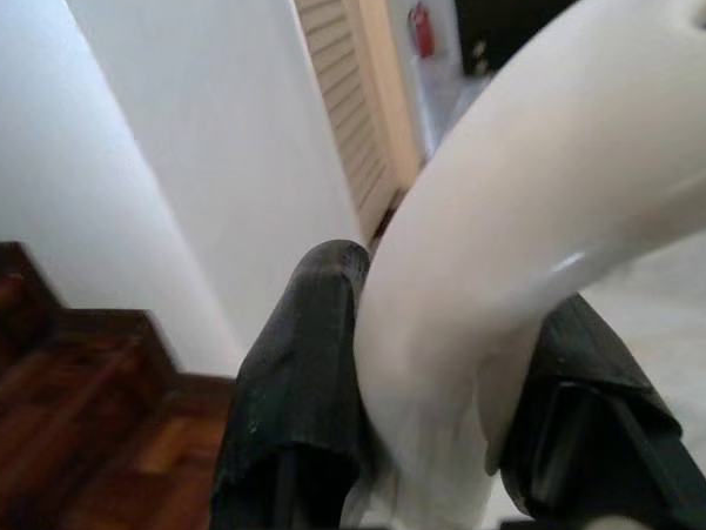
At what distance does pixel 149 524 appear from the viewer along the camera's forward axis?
0.784 meters

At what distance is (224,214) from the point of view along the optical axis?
0.863 m

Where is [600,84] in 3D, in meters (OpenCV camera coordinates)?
(0.034, -0.025, 0.064)

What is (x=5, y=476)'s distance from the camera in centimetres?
76.7

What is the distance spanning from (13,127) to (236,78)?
0.371 m

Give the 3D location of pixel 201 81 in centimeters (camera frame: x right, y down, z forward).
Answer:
(-25.8, -31.3, 82.0)

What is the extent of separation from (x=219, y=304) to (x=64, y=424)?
1.079 ft

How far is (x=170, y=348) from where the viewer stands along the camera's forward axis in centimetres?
94.4

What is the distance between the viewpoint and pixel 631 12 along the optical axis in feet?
0.209

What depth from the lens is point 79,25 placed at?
0.648m

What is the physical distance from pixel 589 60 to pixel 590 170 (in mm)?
16

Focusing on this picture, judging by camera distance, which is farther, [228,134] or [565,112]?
[228,134]

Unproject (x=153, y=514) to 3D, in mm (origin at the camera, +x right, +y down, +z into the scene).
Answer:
(-332, 414, 796)

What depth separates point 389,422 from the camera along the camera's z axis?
0.063 meters

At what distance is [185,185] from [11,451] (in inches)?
20.87

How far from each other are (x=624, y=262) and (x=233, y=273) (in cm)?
84.8

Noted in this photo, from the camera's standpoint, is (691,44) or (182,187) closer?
(691,44)

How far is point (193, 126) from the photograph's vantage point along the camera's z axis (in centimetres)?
80.7

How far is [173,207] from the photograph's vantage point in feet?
2.533

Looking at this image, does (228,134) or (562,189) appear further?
(228,134)
